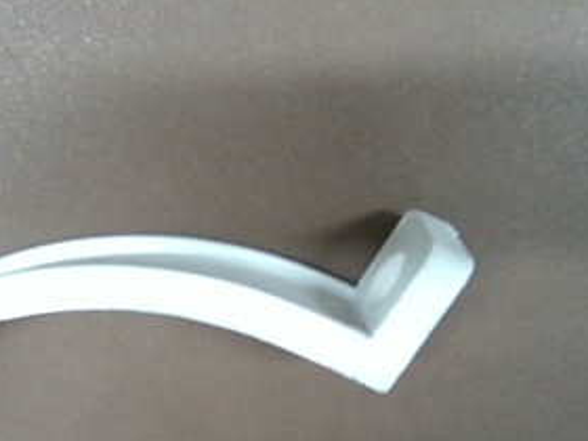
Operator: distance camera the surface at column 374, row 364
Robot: 12.9cm
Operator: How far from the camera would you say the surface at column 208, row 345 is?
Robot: 15.3cm
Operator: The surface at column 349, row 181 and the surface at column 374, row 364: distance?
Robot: 3.6cm
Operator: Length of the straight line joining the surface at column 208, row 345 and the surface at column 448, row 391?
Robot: 4.7cm
